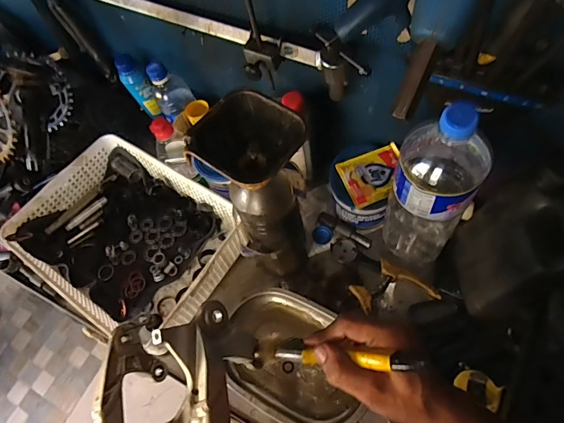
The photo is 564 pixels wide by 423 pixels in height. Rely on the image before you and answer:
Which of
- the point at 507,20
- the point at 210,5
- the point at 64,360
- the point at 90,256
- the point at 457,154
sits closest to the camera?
the point at 507,20

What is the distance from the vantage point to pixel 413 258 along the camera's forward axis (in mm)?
590

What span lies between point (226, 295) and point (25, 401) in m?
1.270

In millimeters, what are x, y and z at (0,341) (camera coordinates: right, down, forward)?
(-1087, 501, 1512)

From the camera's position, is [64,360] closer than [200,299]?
No

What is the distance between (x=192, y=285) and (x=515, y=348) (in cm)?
43.5

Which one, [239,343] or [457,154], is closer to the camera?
[239,343]

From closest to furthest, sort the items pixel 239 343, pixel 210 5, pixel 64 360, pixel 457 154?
pixel 239 343 < pixel 457 154 < pixel 210 5 < pixel 64 360

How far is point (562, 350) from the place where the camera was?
0.472 meters

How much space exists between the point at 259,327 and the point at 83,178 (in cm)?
40.6

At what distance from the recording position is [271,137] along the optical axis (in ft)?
1.275

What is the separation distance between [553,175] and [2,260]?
32.32 inches

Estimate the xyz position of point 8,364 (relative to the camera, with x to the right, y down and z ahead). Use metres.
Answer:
(-1.027, 0.573, 1.470)

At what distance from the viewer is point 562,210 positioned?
0.410 meters

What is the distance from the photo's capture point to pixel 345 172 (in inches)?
22.65

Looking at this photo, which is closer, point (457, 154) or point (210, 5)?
point (457, 154)

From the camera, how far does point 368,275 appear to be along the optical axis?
1.971 ft

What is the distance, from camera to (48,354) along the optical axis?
57.49 inches

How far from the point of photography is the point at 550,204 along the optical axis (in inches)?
16.49

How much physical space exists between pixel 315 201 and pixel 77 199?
421mm

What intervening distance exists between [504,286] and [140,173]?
0.597 meters

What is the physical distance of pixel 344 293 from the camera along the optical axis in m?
0.592

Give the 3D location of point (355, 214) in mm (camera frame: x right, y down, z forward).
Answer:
(109, 4, 579)
